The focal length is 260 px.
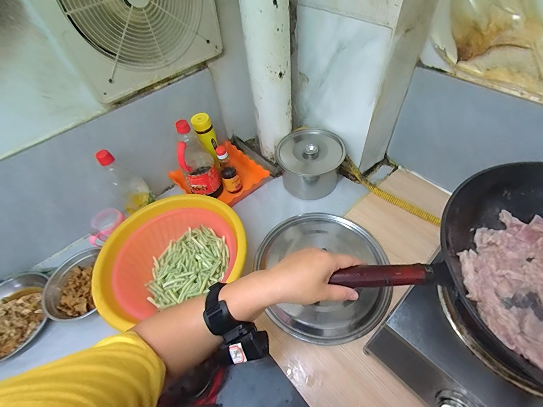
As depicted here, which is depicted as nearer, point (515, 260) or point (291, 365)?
point (515, 260)

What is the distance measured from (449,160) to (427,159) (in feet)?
0.20

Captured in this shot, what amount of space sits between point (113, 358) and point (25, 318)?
62.7 cm

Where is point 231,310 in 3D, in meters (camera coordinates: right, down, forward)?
(-0.051, 0.136, 0.331)

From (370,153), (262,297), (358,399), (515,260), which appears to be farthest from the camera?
(370,153)

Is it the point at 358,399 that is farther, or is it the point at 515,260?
the point at 358,399

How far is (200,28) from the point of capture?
686mm

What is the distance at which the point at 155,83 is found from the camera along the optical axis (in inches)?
27.33

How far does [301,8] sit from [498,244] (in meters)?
0.68

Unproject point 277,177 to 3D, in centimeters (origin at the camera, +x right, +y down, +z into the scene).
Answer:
(2.1, -8.7, 88.5)

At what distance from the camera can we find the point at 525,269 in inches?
17.52

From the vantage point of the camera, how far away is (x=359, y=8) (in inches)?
21.52

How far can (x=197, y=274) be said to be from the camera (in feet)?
2.07

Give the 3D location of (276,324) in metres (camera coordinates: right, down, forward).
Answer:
(0.010, 0.273, 0.588)

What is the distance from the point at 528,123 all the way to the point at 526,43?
6.53 inches

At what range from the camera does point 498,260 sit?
44.5 cm

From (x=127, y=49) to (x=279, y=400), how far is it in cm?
144.7

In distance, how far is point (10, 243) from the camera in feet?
2.43

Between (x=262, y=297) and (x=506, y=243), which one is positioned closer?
(x=262, y=297)

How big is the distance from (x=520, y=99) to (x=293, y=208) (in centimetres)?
58.1

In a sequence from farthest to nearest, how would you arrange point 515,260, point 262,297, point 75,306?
point 75,306 → point 515,260 → point 262,297

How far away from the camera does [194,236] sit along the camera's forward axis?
715mm

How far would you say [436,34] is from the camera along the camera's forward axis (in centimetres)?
58.3
